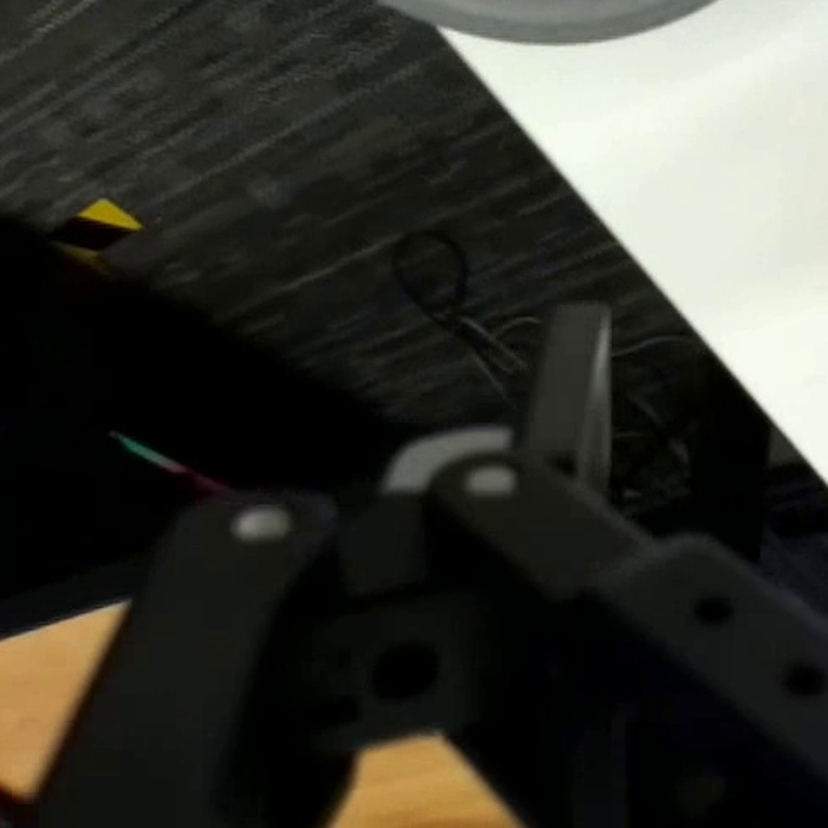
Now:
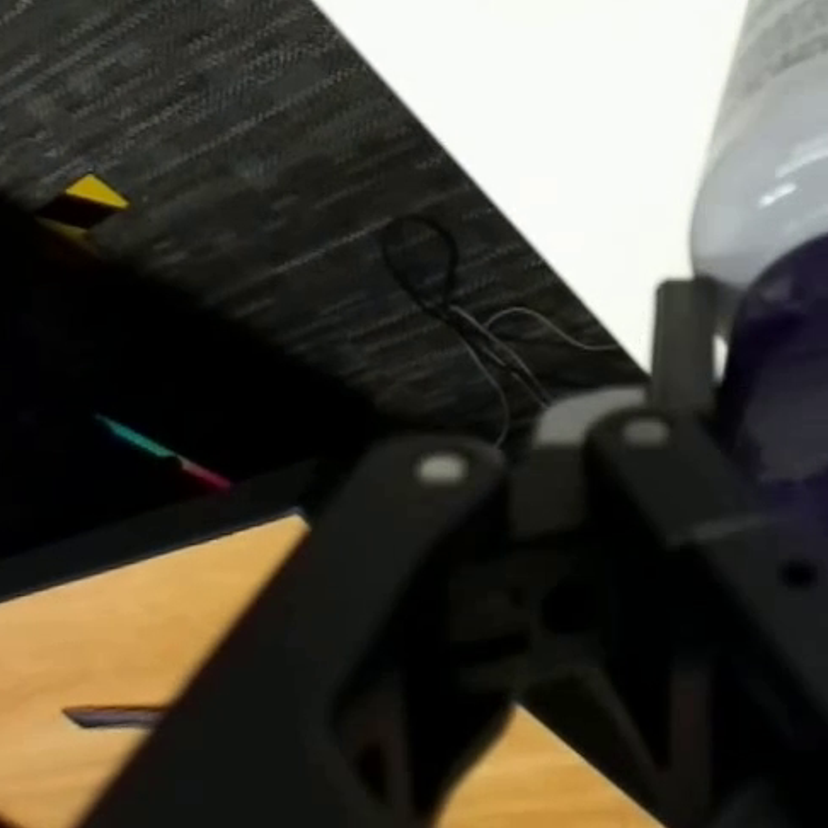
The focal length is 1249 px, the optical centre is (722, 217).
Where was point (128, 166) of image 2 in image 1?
[142, 188]
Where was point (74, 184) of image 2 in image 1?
[87, 208]
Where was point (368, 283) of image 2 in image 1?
[380, 298]
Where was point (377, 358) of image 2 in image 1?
[388, 372]
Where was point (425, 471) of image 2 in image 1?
on the gripper
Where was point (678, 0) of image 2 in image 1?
[793, 55]
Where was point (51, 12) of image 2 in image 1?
[67, 41]
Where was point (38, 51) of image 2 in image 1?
[53, 79]
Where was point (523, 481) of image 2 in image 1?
on the gripper
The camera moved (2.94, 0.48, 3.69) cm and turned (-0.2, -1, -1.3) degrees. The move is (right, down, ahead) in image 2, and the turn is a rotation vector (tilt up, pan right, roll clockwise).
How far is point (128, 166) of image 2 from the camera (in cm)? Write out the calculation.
Same point in image 1: (142, 188)
Lens distortion: small
With the camera's turn undone = (142, 188) rotated by (0.2, 1, 1.3) degrees = (169, 171)
Disparity in x = 169 - 128 = 41 px
Pixels from centre = 169 - 722 = -553 px
Depth = (focal length · move right - pixels from centre · move ahead) / disparity = (1249 · 2.94 - (-553) · 3.69) / 41 = (3672.06 - (-2040.57)) / 41 = 5712.63 / 41 = 139.3 cm
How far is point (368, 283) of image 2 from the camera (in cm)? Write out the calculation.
Same point in image 1: (380, 298)
Lens distortion: small
With the camera's turn undone = (380, 298) rotated by (0.2, 1, 1.3) degrees = (402, 286)
Disparity in x = 402 - 368 = 34 px
Pixels from centre = 402 - 722 = -320 px
Depth = (focal length · move right - pixels from centre · move ahead) / disparity = (1249 · 2.94 - (-320) · 3.69) / 34 = (3672.06 - (-1180.8)) / 34 = 4852.86 / 34 = 142.7 cm
